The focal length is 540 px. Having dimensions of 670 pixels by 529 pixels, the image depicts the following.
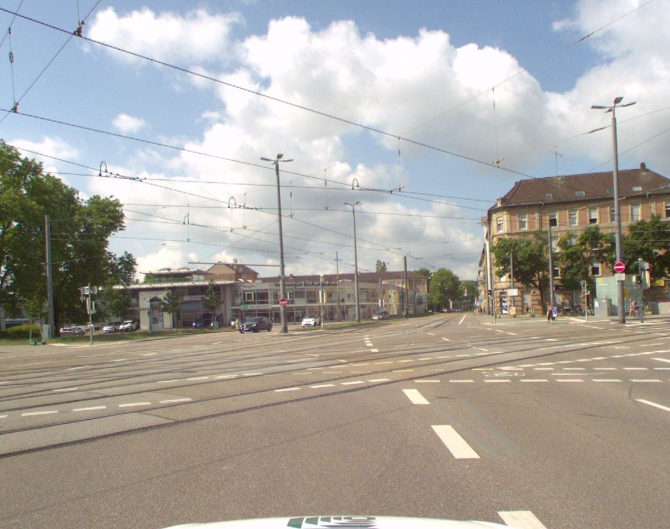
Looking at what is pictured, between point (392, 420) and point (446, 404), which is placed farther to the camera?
point (446, 404)

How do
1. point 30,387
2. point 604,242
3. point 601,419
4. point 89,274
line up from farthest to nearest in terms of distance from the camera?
point 604,242 > point 89,274 > point 30,387 > point 601,419

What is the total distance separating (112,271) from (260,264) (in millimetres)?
29232

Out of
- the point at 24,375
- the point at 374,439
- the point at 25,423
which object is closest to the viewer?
the point at 374,439

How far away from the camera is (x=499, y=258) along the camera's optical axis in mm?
67754

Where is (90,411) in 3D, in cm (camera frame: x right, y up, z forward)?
(-393, -233, 840)

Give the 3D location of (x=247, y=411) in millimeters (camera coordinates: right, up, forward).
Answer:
(-1311, -2181, 7913)

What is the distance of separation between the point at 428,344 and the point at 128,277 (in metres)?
52.9

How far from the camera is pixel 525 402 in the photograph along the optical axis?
823 centimetres

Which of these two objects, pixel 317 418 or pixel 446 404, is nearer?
pixel 317 418

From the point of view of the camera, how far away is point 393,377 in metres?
11.3

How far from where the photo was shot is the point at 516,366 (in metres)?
12.8

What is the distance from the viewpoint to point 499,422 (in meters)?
6.90

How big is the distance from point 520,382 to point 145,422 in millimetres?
6863

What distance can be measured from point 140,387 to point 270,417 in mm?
5277

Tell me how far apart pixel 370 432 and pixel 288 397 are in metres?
3.07

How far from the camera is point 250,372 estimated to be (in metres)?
13.4

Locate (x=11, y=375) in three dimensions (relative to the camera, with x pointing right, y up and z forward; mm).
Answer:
(-9401, -3217, 15276)

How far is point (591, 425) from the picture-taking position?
6662 mm

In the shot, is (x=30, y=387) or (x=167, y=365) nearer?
(x=30, y=387)

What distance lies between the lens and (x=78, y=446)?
6023 mm

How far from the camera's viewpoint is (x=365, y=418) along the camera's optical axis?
7.22 meters

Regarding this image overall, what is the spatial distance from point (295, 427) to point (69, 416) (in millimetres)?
3837
